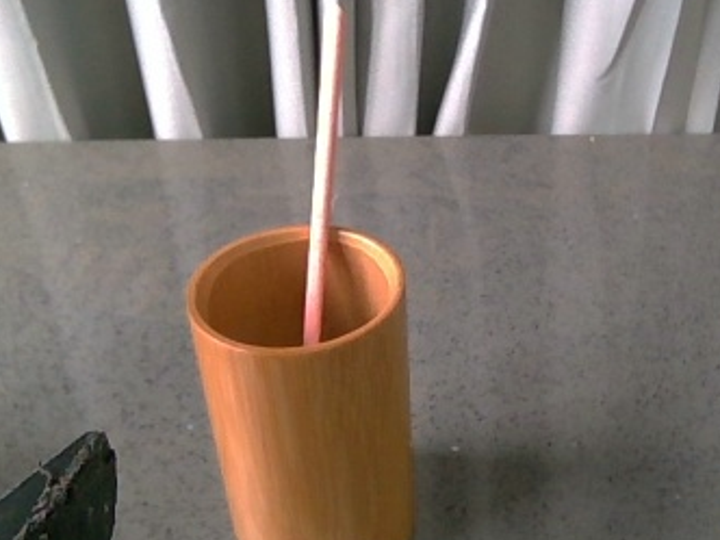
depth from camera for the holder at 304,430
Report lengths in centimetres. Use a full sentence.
The distance from the camera to the holder at 304,430 is 30.5 centimetres.

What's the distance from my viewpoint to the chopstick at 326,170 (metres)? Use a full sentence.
From the lens, the chopstick at 326,170 is about 0.341 metres away.

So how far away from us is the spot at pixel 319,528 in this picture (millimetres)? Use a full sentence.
Along the camera's viewing axis, the spot at pixel 319,528 is 336 millimetres out.

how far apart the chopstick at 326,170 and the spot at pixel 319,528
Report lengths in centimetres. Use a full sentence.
The direct distance between the chopstick at 326,170 and the spot at pixel 319,528 works out to 13.9 centimetres.

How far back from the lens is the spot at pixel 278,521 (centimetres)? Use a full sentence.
Relative to the camera, the spot at pixel 278,521 sits at a depth of 33.6 centimetres.

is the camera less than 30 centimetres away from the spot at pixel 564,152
nope

